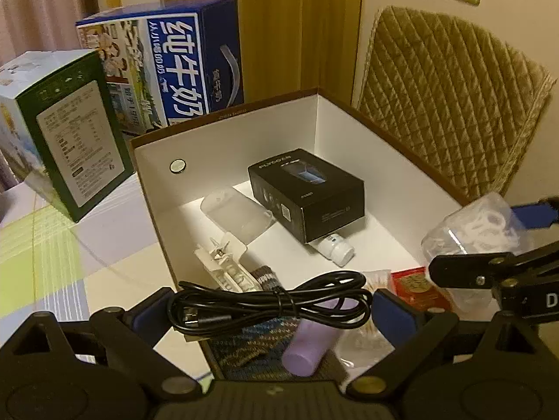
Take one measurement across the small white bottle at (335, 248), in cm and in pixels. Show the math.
Actual size ≈ 3.7 cm
Endpoints: (322, 238), (349, 260)
Size in the image = √((349 - 322)² + (260 - 238)²) = 35 px
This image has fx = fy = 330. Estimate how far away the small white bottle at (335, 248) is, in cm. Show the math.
Depth = focal length × actual size / size in the image = 330 × 3.7 / 35 = 34.9 cm
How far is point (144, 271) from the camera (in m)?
0.343
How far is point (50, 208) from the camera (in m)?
0.412
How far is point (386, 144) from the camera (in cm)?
32.2
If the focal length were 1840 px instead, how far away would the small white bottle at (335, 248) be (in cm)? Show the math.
Depth = focal length × actual size / size in the image = 1840 × 3.7 / 35 = 194.5 cm
